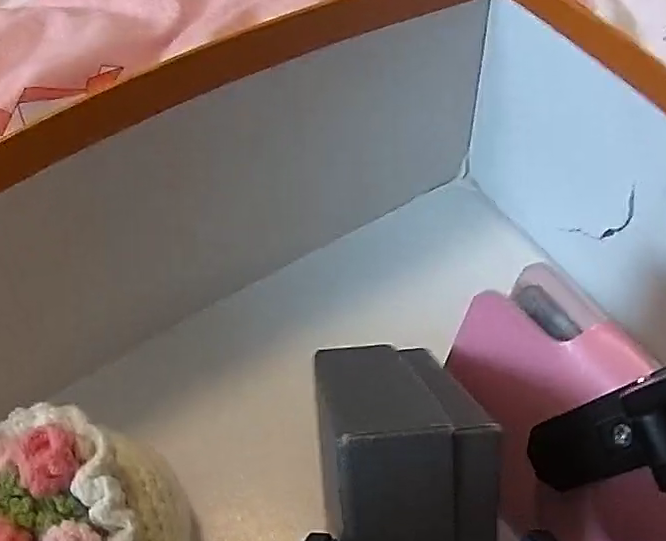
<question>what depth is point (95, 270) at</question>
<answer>24.8 cm</answer>
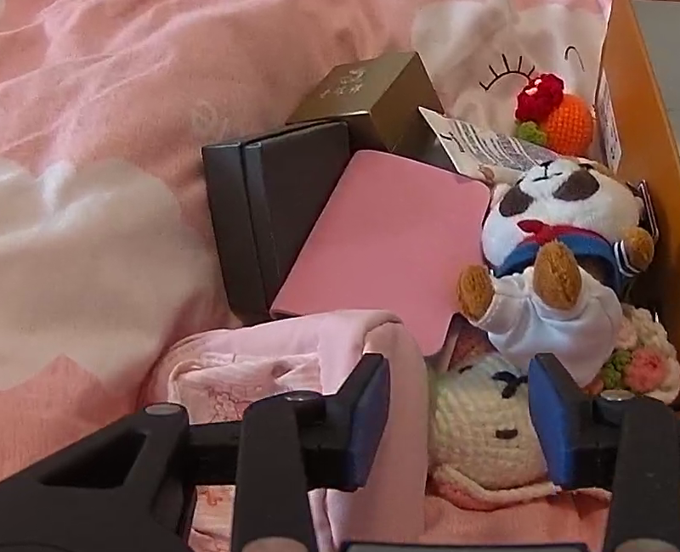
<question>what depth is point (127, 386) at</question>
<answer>21.5 cm</answer>
